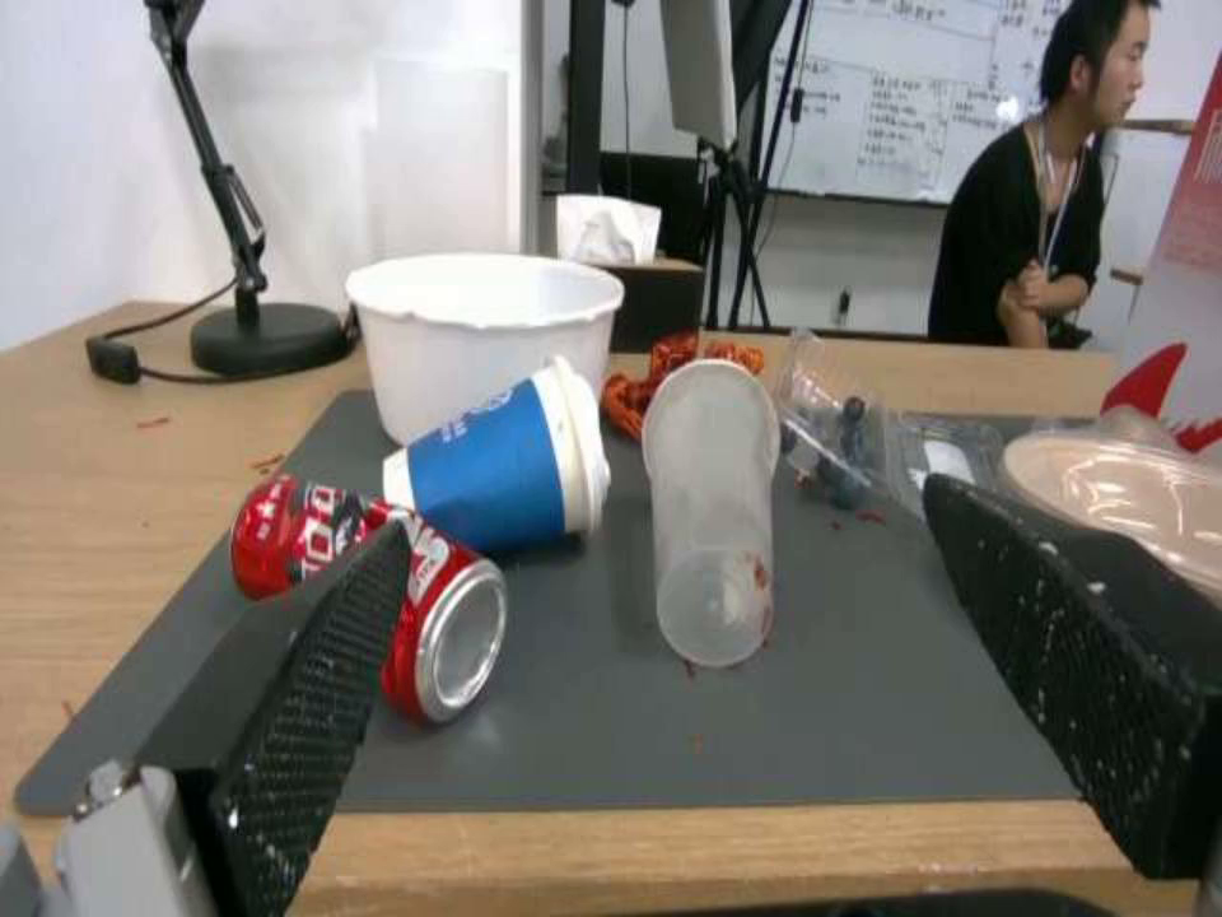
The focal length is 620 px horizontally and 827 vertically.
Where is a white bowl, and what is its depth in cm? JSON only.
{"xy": [456, 326], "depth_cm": 42.5}
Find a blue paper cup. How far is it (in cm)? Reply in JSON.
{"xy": [511, 475], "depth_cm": 35.0}
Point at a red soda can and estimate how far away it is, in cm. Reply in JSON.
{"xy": [294, 524], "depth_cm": 29.2}
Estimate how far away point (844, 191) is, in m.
2.571
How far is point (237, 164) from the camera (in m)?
0.745
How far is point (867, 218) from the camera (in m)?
2.826
